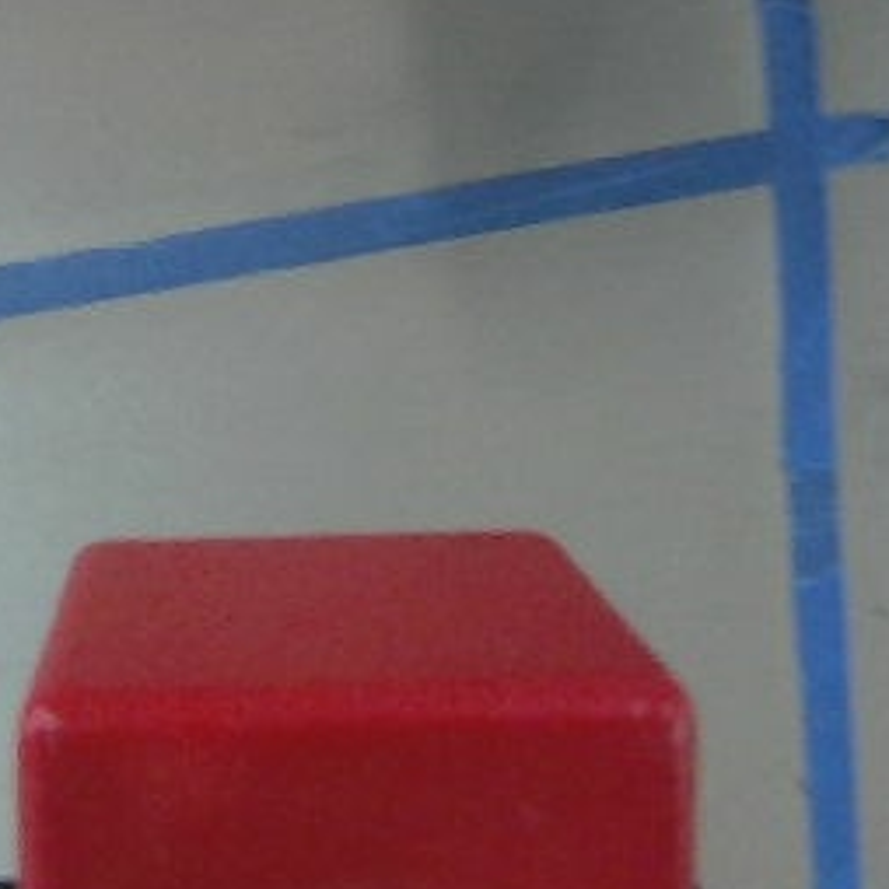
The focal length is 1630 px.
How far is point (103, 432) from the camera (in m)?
0.300
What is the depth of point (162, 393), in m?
0.299
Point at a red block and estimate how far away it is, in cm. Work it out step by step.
Location: (355, 883)
Endpoints: (22, 875), (691, 875)
Span in pixels = 691 − 22 = 669 px
Physical span ≈ 4.9 cm
Distance = focal length × physical span ÷ span in pixels = 1630 × 4.9 ÷ 669 = 11.9 cm
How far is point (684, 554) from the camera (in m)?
0.313
